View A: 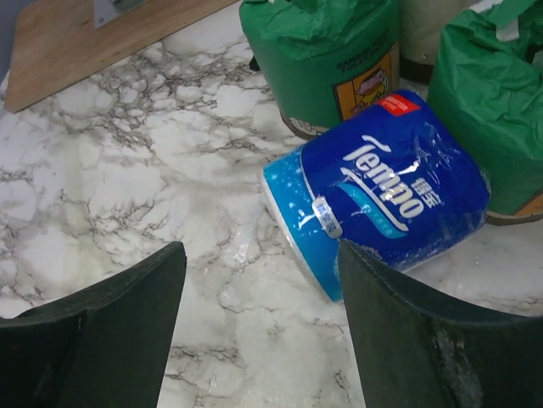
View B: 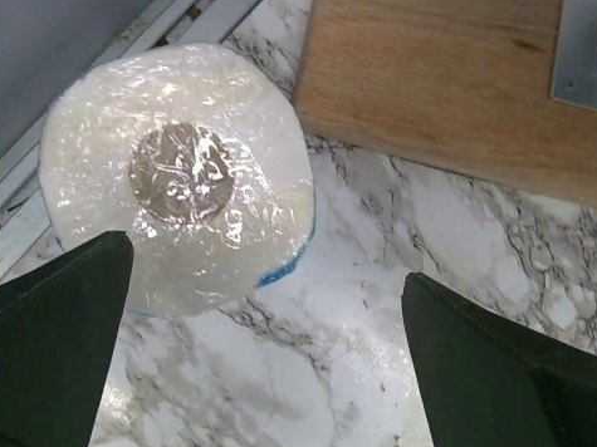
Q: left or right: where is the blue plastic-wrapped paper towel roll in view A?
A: right
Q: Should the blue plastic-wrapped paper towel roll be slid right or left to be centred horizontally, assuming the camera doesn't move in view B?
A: right
